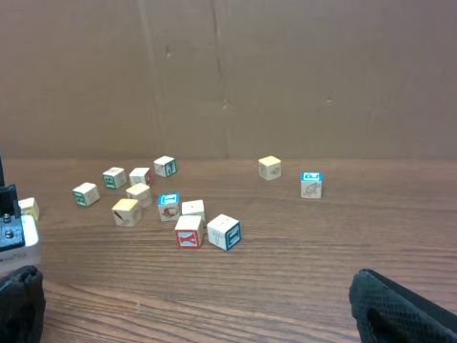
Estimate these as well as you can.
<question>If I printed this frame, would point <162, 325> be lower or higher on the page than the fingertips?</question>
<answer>lower</answer>
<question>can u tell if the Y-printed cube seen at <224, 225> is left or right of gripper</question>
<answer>right</answer>
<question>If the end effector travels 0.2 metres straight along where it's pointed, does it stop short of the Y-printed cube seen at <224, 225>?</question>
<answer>yep</answer>
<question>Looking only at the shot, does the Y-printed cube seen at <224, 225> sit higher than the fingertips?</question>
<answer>yep</answer>
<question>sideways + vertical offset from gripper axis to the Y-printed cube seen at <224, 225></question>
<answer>0.024 metres to the right, 0.152 metres down</answer>
